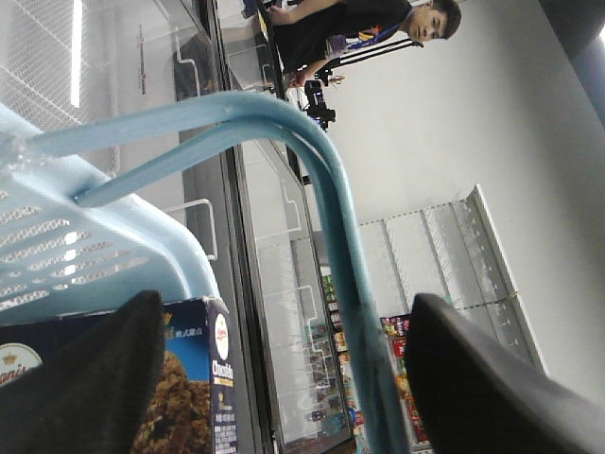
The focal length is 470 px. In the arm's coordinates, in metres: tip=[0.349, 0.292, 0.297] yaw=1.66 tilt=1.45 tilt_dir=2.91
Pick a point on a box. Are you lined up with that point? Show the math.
Box: at (194, 396)
Going straight down, the gripper lands at: (292, 322)
Gap right in the picture ≈ 0.085 m (as if seen from straight overhead; perspective puts the point's pixel left of the landing spot)
Gap up in the picture ≈ 0.035 m (as if seen from straight overhead; perspective puts the point's pixel below the landing spot)
Picture right, in the arm's axes = (cos(yaw), sin(yaw)) = (cos(1.66), sin(1.66)) = (-0.089, 0.996)
Picture up, in the arm's axes = (-sin(yaw), cos(yaw)) = (-0.996, -0.089)
Move = gap right * picture right + gap up * picture up = 0.085 * (-0.089, 0.996) + 0.035 * (-0.996, -0.089) = (-0.042, 0.082) m
New position = tip + move = (0.349, 0.292) + (-0.042, 0.082) = (0.307, 0.374) m
Distance to move = sqrt((-0.042)^2 + 0.082^2) = 0.092 m
Lined up (within 0.02 m)? 0.092 >= 0.02, so no
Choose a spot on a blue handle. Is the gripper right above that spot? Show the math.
Blue handle: at (255, 115)
Going straight down, the gripper lands at: (292, 322)
Gap right in the picture ≈ -0.030 m
Gap up in the picture ≈ 0.055 m
Picture right, in the arm's axes = (cos(yaw), sin(yaw)) = (cos(1.66), sin(1.66)) = (-0.089, 0.996)
Picture up, in the arm's axes = (-sin(yaw), cos(yaw)) = (-0.996, -0.089)
Move = gap right * picture right + gap up * picture up = -0.030 * (-0.089, 0.996) + 0.055 * (-0.996, -0.089) = (-0.052, -0.035) m
New position = tip + move = (0.349, 0.292) + (-0.052, -0.035) = (0.297, 0.257) m
Distance to move = sqrt((-0.052)^2 + (-0.035)^2) = 0.063 m
Lined up (within 0.02 m)? 0.063 >= 0.02, so no
